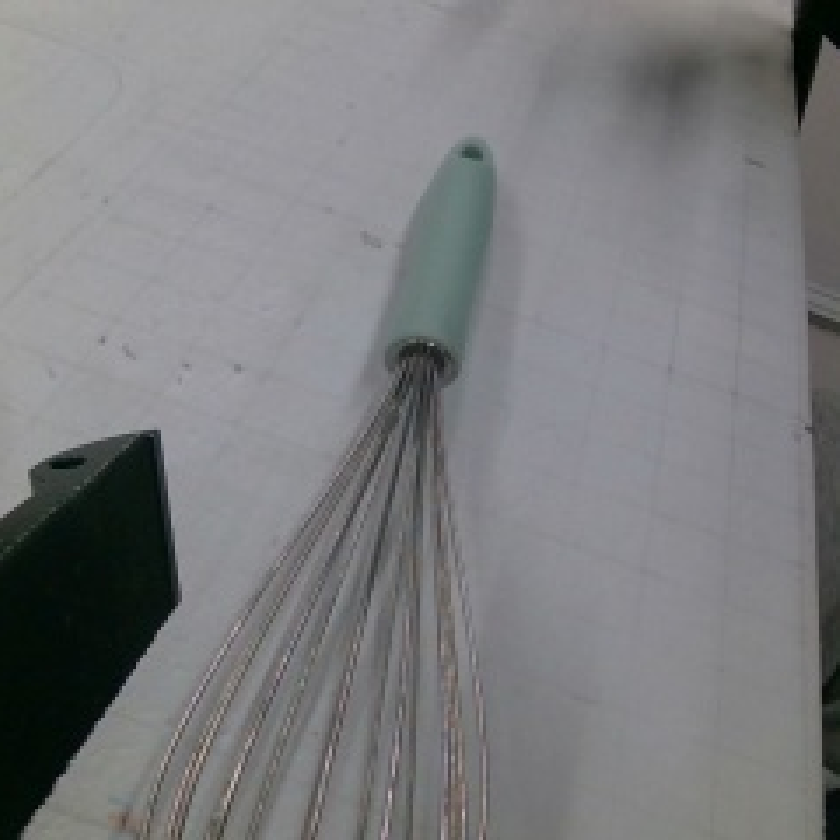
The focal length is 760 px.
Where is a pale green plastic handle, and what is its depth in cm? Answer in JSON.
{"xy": [439, 274], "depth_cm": 22.4}
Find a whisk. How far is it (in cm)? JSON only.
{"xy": [327, 743], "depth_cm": 16.1}
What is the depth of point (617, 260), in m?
0.287
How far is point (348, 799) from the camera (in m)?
0.155
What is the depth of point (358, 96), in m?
0.322
